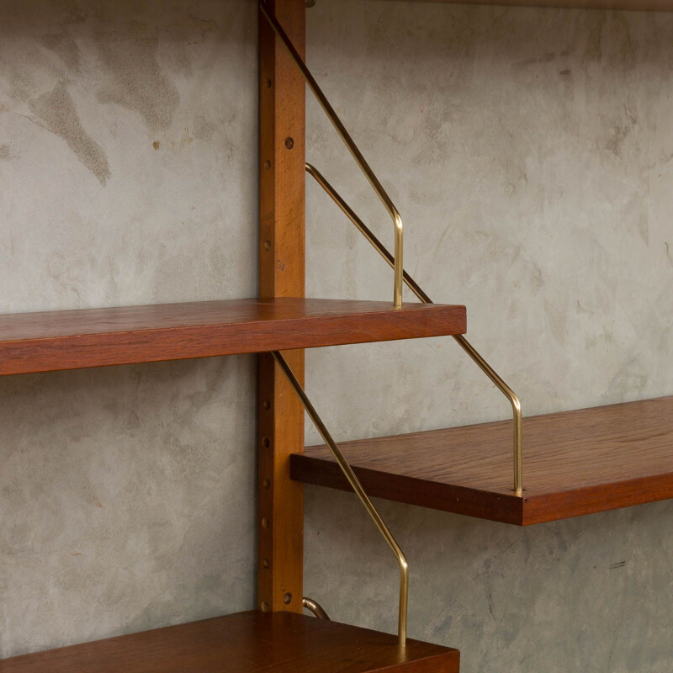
measured distance the diagonal brass rod at (427, 299) to the surface at (204, 91) (cm) = 23
measured distance the surface at (495, 574) to the brass rod bracket at (357, 490) (cm) = 32
measured distance the surface at (307, 287) to the surface at (447, 560) (cm) = 28
